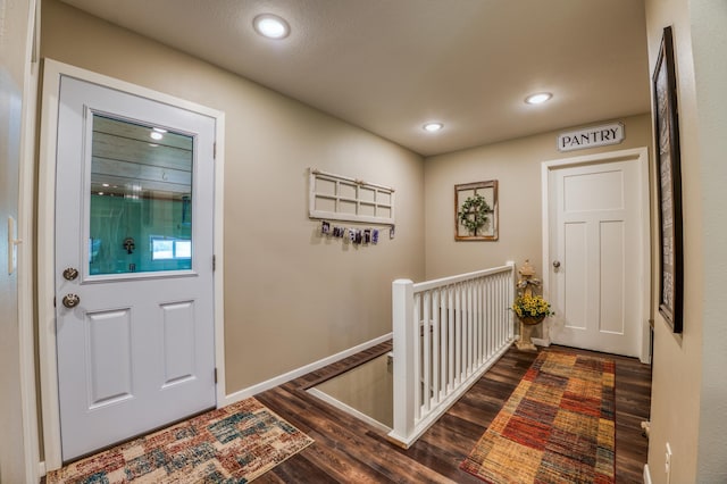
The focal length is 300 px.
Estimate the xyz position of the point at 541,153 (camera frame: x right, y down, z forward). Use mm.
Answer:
(2060, -1020, 3432)

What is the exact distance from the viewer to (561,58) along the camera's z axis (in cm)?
203

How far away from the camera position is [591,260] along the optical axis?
3.20 m

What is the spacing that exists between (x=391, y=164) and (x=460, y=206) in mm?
1122

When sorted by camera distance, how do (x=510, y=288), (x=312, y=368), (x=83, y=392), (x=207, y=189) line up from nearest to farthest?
(x=83, y=392) → (x=207, y=189) → (x=312, y=368) → (x=510, y=288)

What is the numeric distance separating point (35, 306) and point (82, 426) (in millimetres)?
697

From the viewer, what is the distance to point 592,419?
1969 mm

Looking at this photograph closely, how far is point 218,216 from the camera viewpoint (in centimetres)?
212

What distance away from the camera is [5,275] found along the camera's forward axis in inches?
23.2

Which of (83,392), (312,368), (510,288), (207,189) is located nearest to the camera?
(83,392)

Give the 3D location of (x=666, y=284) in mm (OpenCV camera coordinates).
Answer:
(1150, 162, 1125)

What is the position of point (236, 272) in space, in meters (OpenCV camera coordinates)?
(-0.95, 0.23, 2.23)

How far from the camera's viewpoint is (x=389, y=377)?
10.3 feet

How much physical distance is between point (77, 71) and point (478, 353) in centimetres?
342

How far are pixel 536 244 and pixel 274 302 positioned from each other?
9.75ft

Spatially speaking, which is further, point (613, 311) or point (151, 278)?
point (613, 311)

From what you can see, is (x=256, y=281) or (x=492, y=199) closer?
(x=256, y=281)

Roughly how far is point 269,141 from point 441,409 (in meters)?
2.42

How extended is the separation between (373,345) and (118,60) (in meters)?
3.17

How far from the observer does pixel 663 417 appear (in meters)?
1.13

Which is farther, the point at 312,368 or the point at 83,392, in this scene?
the point at 312,368

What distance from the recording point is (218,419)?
6.44 ft

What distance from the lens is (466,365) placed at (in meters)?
2.48
